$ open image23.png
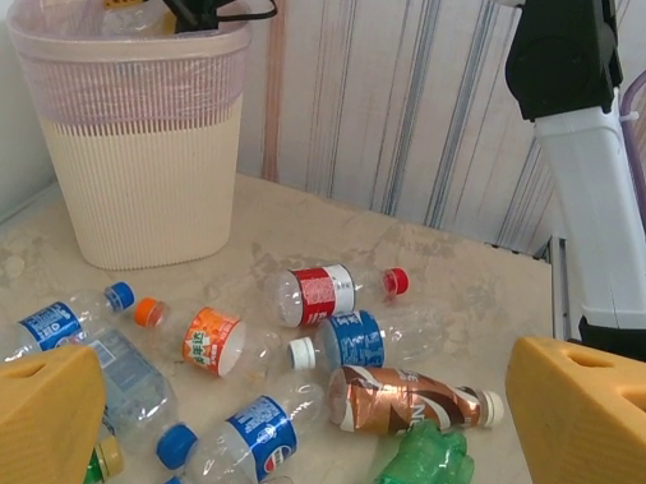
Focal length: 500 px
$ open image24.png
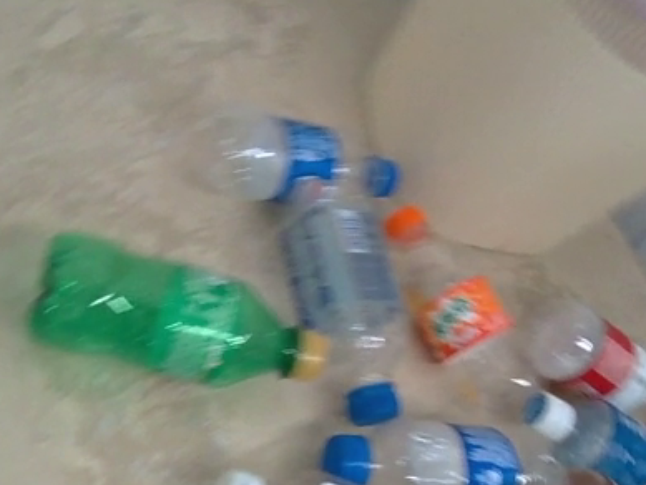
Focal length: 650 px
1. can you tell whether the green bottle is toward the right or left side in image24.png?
Left.
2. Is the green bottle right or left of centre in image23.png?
Right.
